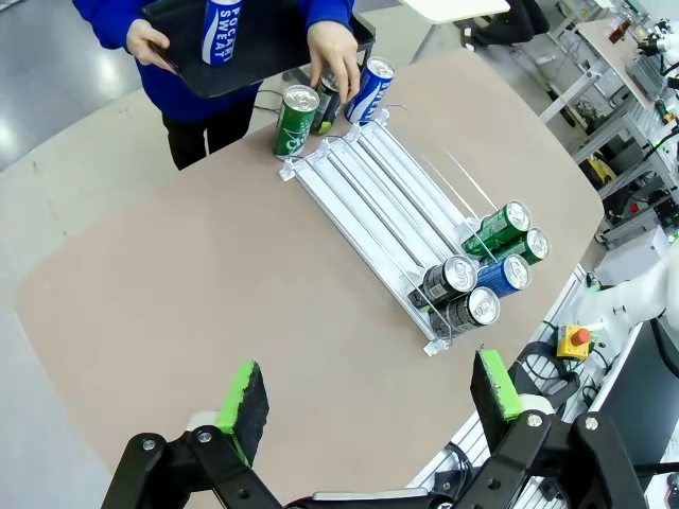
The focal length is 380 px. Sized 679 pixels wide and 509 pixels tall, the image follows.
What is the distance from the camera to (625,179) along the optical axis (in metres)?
1.693

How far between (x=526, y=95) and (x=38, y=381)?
3347 millimetres

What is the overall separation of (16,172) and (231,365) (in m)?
1.610

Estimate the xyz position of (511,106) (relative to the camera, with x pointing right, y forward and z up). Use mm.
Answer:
(449, 875, 396)

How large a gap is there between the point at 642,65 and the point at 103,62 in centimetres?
280.2

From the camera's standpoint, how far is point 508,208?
54.0cm

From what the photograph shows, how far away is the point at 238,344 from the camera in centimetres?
50.5

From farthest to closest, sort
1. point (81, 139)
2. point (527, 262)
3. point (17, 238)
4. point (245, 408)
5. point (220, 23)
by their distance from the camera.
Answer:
point (81, 139)
point (17, 238)
point (527, 262)
point (220, 23)
point (245, 408)

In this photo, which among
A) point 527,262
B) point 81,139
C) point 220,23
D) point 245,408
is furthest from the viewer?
point 81,139

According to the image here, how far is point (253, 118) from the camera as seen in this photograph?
1.699 meters

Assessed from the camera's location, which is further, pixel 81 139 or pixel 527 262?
pixel 81 139

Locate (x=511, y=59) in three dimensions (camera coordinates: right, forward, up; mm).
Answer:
(1419, 2637, 1636)

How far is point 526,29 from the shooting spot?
2245mm

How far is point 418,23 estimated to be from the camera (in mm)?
2430

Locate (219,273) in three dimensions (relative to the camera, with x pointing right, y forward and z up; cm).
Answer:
(-17.1, 53.0, -2.0)

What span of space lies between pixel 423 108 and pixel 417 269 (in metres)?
0.371

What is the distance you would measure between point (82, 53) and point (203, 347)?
2068mm

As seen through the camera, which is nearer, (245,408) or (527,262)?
(245,408)

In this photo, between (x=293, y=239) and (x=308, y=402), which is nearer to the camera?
(x=308, y=402)

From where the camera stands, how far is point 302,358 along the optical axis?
524 mm

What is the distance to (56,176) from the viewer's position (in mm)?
1321

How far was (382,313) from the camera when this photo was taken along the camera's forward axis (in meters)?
0.580

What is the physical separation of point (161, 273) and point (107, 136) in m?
1.366
